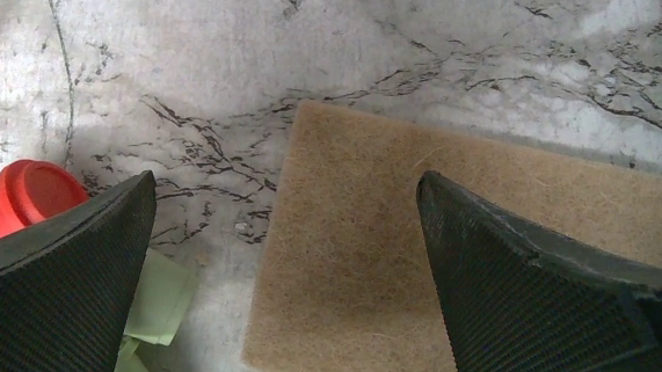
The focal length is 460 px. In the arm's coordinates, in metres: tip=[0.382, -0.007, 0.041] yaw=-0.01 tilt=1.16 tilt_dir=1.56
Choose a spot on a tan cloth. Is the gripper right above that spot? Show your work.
Tan cloth: pixel (346, 320)
Where the gripper would land: (278, 196)
Error right in the picture ≈ 0.024 m
Error up in the picture ≈ -0.043 m
Picture right, in the arm's axes = (cos(yaw), sin(yaw)) = (cos(-0.01), sin(-0.01)) = (1.000, -0.010)
Picture up, in the arm's axes = (-sin(yaw), cos(yaw)) = (0.010, 1.000)
Move = error right · picture right + error up · picture up = 0.024 · (1.000, -0.010) + (-0.043) · (0.010, 1.000) = (0.024, -0.043) m
New position = tip + move = (0.382, -0.007) + (0.024, -0.043) = (0.406, -0.050) m
Length of the move = √(0.024² + (-0.043)²) = 0.049 m
Lined up (within 0.02 m)? 0.049 ≥ 0.02, so no
